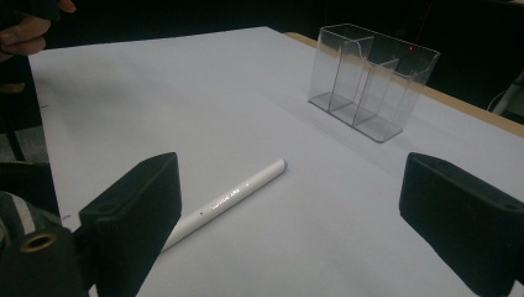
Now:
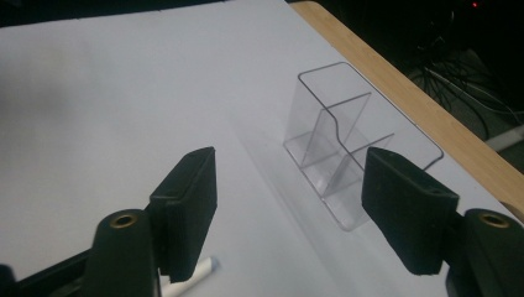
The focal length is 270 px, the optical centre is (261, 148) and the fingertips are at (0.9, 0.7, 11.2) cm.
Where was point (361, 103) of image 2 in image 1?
[370, 44]
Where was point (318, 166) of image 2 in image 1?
[342, 110]
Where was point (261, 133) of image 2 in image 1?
[287, 97]
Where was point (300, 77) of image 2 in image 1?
[322, 29]
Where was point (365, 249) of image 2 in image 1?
[399, 152]
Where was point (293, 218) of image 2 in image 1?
[335, 139]
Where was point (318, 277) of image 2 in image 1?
[371, 170]
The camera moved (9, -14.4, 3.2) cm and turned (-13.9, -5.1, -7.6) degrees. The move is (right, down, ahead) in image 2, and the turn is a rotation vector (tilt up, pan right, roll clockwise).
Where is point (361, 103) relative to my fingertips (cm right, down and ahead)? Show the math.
Match in image 1: (370, 44)
Lens distortion: small
Corrected for the turn = (370, 44) rotated by (13.9, 5.1, 7.6) degrees = (437, -27)
Shift in y = -27 - 103 = -130 px
Pixels from centre = -27 - 148 = -175 px
Depth = (focal length * move down - pixels from centre * move ahead) / shift = (270 * (-14.4) - (-175) * 3.2) / (-130) = (-3888 - (-560)) / (-130) = -3328 / (-130) = 25.6 cm
Right of the camera = (x - centre x) * depth / focal length = (361 - 261) * 25.6 / 270 = 9.5 cm
Down from the camera = (y - centre y) * depth / focal length = (103 - 148) * 25.6 / 270 = -4.3 cm
Offset = (right, down, depth) - fingertips = (9.5, -4.3, 25.6) - (0.9, 0.7, 11.2) = (8.6, -5.0, 14.4) cm
Is that point where the fingertips would close? no
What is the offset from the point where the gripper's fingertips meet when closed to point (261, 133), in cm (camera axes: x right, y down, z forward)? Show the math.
Match in image 1: (287, 97)
Lens distortion: small
Corrected for the turn = (287, 97) rotated by (13.9, 5.1, 7.6) degrees = (326, 29)
Shift in y = 29 - 133 = -104 px
Pixels from centre = 29 - 148 = -119 px
Depth = (focal length * move down - pixels from centre * move ahead) / shift = (270 * (-14.4) - (-119) * 3.2) / (-104) = (-3888 - (-380.8)) / (-104) = -3507.2 / (-104) = 33.7 cm
Right of the camera = (x - centre x) * depth / focal length = (261 - 261) * 33.7 / 270 = 0.0 cm
Down from the camera = (y - centre y) * depth / focal length = (133 - 148) * 33.7 / 270 = -1.9 cm
Offset = (right, down, depth) - fingertips = (0.0, -1.9, 33.7) - (0.9, 0.7, 11.2) = (-0.9, -2.6, 22.5) cm
Is that point where the fingertips would close? no
